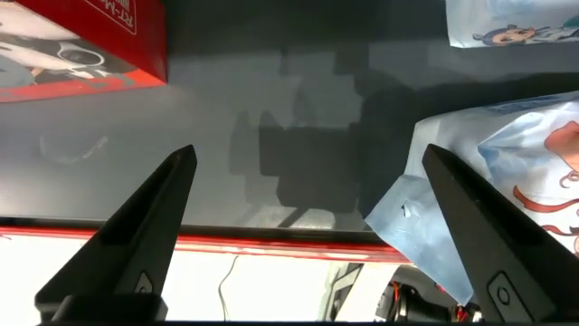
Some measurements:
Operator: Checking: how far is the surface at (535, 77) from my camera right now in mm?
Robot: 188mm
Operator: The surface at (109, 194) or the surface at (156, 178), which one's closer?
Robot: the surface at (156, 178)
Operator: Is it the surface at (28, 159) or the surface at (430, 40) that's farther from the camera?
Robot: the surface at (28, 159)
